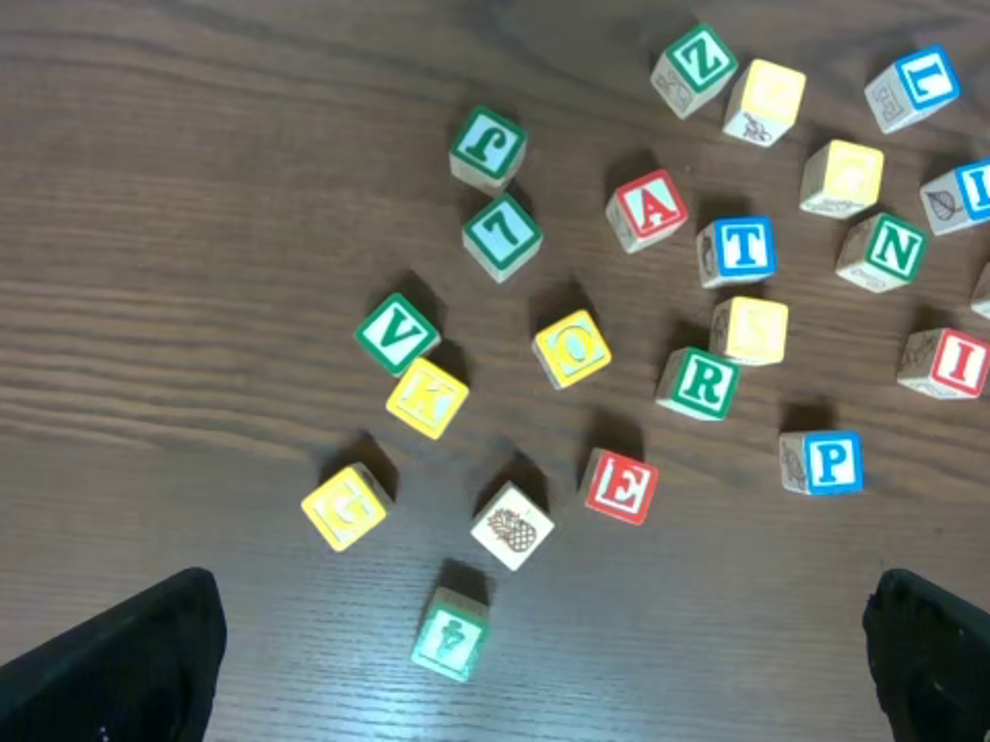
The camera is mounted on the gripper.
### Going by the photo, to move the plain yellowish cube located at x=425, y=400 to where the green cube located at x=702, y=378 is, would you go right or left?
Right.

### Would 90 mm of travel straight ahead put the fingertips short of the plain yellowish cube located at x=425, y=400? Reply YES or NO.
YES.

